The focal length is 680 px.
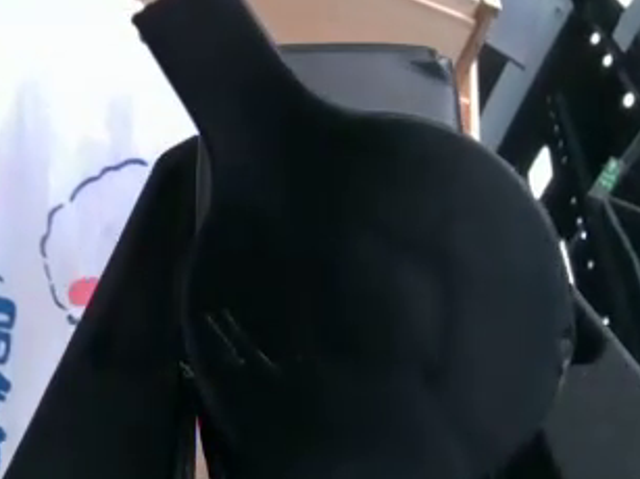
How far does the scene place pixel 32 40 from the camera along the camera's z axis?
0.743 ft

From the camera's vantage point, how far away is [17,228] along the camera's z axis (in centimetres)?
24.0

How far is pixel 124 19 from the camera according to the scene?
0.246 metres

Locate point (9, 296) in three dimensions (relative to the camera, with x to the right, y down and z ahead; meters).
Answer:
(-0.120, 0.022, 0.253)

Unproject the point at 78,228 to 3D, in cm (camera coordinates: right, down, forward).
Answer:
(-9.0, -0.4, 24.4)

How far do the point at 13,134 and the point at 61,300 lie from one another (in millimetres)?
69

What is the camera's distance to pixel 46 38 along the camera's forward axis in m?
0.229

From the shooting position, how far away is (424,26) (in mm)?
655

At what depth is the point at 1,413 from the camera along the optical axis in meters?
0.279

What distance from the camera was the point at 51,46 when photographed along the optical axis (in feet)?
0.752

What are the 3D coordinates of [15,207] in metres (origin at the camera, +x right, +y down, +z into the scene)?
(-0.110, -0.012, 0.236)

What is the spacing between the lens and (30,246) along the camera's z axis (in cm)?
24.4

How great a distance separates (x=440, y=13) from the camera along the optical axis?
651 mm
